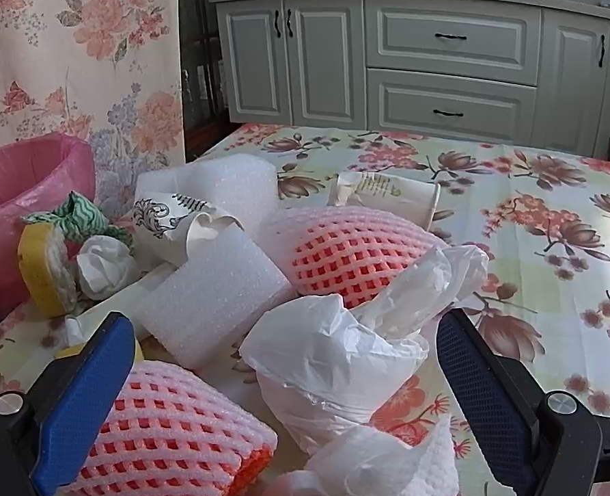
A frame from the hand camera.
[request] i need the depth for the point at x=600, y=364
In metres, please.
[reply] 0.219
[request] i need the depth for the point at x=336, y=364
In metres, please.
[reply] 0.186
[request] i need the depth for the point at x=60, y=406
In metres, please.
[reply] 0.072
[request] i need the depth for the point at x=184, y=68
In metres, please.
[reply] 2.060
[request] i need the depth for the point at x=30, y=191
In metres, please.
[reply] 0.301
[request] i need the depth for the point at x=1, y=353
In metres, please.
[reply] 0.260
